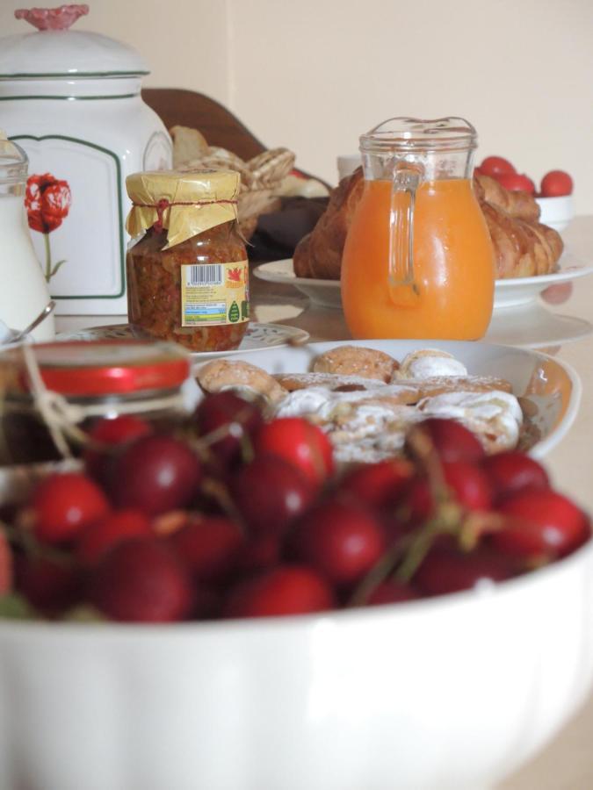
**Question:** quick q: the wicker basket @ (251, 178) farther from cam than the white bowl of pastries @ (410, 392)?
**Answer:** Yep.

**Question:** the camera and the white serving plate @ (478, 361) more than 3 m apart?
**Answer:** Nope.

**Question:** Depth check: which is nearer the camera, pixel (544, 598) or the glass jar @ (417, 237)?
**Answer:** pixel (544, 598)

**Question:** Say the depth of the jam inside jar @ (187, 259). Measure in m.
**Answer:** 1.101

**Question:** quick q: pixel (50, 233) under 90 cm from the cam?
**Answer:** Nope.

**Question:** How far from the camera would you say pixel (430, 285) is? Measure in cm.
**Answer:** 113.7

